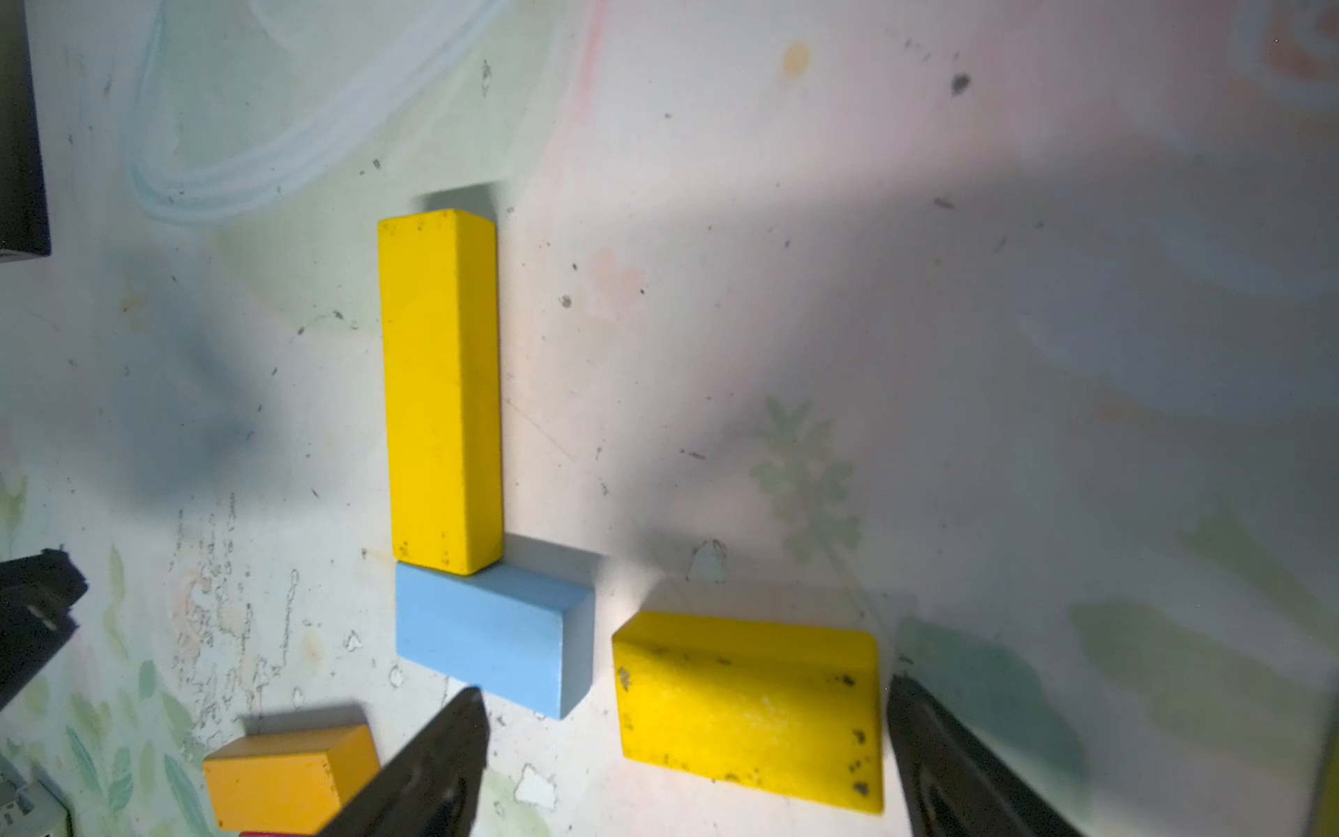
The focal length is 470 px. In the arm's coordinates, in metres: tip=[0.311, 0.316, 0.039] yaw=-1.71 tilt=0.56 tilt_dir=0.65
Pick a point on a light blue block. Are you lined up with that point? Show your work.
Light blue block: pixel (481, 637)
Going straight down, the gripper lands at: (694, 669)
Gap right in the image ≈ -0.062 m
Gap up in the image ≈ -0.006 m (as if seen from straight overhead; perspective puts the point's pixel above the landing spot)
Image right, in the arm's axes = (cos(yaw), sin(yaw)) = (cos(-1.71), sin(-1.71)) = (-0.139, -0.990)
Image up, in the arm's axes = (-sin(yaw), cos(yaw)) = (0.990, -0.139)
Move = gap right × image right + gap up × image up = -0.062 × (-0.139, -0.990) + (-0.006) × (0.990, -0.139) = (0.003, 0.062) m
Goal = tip + move = (0.311, 0.316) + (0.003, 0.062) = (0.314, 0.378) m
Length of the move = √(0.003² + 0.062²) = 0.062 m
Lined up (within 0.02 m)? 0.062 ≥ 0.02, so no
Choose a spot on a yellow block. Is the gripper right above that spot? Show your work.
Yellow block: pixel (441, 390)
Going straight down, the gripper lands at: (694, 669)
Gap right in the image ≈ -0.072 m
Gap up in the image ≈ 0.058 m
Image right, in the arm's axes = (cos(yaw), sin(yaw)) = (cos(-1.71), sin(-1.71)) = (-0.139, -0.990)
Image up, in the arm's axes = (-sin(yaw), cos(yaw)) = (0.990, -0.139)
Move = gap right × image right + gap up × image up = -0.072 × (-0.139, -0.990) + 0.058 × (0.990, -0.139) = (0.067, 0.063) m
Goal = tip + move = (0.311, 0.316) + (0.067, 0.063) = (0.378, 0.379) m
Length of the move = √(0.067² + 0.063²) = 0.092 m
Lined up (within 0.02 m)? 0.092 ≥ 0.02, so no
